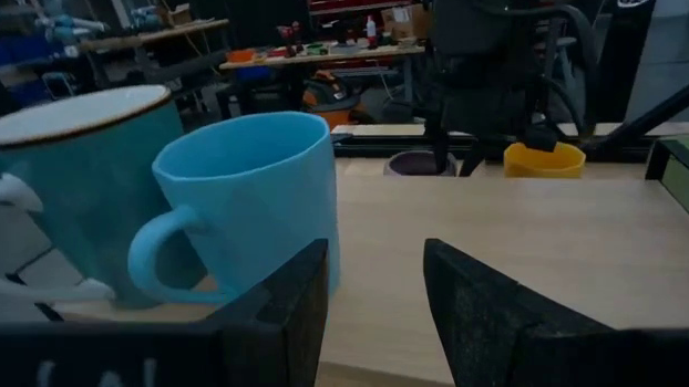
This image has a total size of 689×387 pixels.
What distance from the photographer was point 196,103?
3.750m

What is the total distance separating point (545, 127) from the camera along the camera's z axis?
356mm

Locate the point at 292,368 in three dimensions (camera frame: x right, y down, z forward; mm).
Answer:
(-9, 31, 63)

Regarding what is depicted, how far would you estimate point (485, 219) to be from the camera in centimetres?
25.3

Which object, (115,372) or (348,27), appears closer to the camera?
(115,372)

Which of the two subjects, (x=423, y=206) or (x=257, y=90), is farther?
(x=257, y=90)

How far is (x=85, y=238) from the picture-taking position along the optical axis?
18.9cm

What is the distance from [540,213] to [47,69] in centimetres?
480.6

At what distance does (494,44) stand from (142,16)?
450.2cm

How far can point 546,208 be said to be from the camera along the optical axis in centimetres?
25.7

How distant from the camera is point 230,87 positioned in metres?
3.229

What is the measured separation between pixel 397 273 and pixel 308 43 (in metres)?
3.385

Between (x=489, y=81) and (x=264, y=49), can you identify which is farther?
(x=264, y=49)

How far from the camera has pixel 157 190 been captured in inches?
7.82

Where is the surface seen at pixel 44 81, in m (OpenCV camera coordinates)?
(-3.001, -1.126, 3.614)

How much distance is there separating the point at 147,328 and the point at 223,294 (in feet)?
0.521

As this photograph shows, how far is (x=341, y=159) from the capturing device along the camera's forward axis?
0.725 m

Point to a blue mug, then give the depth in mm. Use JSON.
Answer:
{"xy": [254, 198], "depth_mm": 155}
